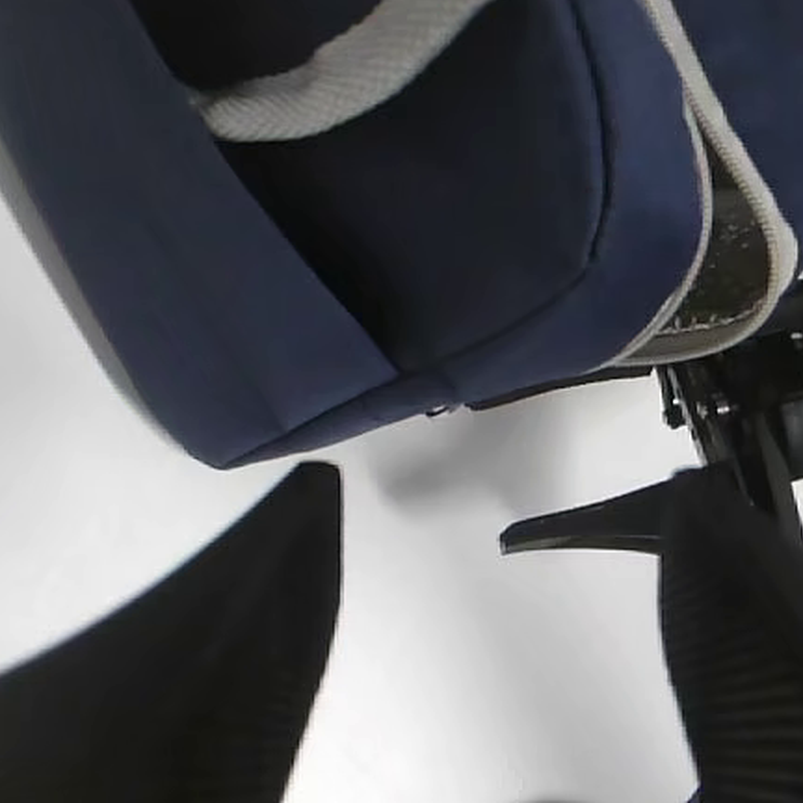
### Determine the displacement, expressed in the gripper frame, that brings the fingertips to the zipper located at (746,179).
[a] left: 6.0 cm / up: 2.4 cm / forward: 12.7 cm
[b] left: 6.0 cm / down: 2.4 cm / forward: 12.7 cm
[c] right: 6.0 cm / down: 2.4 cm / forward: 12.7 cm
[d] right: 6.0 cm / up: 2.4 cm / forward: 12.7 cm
d

